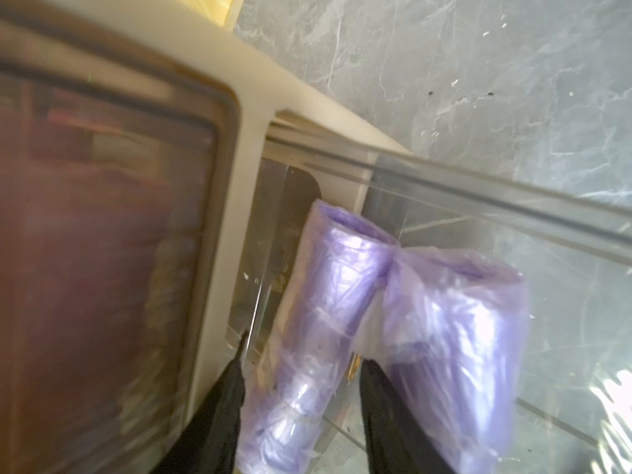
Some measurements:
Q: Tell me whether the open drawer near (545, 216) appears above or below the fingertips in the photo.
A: Above
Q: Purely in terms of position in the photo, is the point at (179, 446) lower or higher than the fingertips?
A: Lower
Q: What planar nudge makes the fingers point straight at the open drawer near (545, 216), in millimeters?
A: Right by 139 millimeters, up by 17 millimeters
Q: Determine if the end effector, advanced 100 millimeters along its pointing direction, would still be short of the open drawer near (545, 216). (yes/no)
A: No
